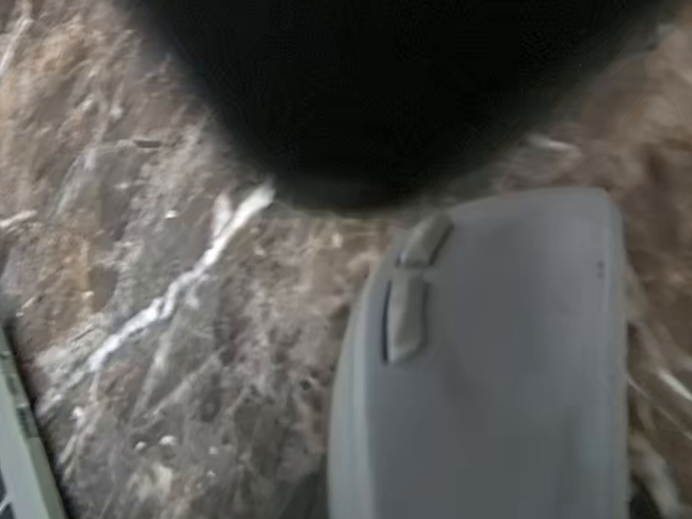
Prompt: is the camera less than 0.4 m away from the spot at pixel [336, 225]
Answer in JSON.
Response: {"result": true}

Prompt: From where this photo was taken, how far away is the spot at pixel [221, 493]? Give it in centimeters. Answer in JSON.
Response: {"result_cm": 21}

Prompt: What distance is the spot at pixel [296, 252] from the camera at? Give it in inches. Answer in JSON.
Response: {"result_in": 8}

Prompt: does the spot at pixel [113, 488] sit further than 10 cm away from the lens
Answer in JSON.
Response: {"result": true}

